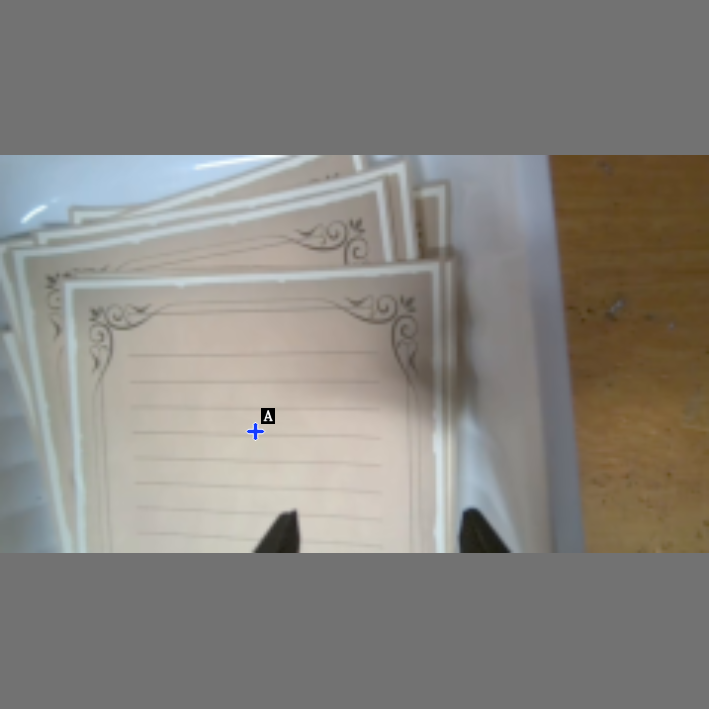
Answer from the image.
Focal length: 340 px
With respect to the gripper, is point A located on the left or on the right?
left
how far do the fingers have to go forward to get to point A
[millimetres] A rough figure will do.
about 61 millimeters
